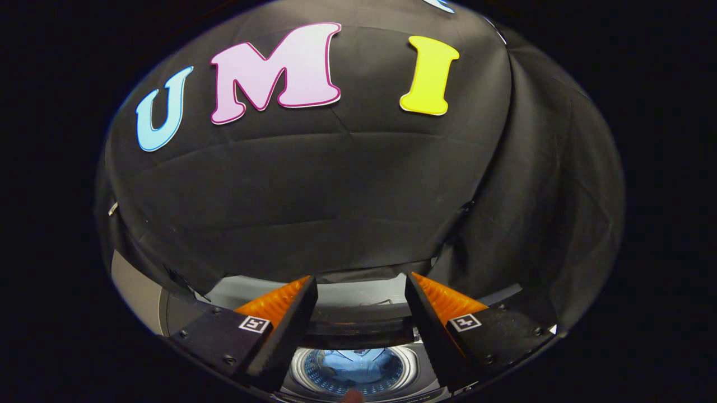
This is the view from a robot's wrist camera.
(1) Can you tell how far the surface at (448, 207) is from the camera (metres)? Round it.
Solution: 0.68 m
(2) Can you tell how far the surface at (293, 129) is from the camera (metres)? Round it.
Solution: 0.41 m
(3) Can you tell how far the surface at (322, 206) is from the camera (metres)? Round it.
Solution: 0.58 m
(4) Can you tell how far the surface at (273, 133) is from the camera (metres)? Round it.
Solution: 0.40 m
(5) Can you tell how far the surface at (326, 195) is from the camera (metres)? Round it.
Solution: 0.56 m
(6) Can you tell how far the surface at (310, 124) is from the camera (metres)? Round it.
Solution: 0.41 m
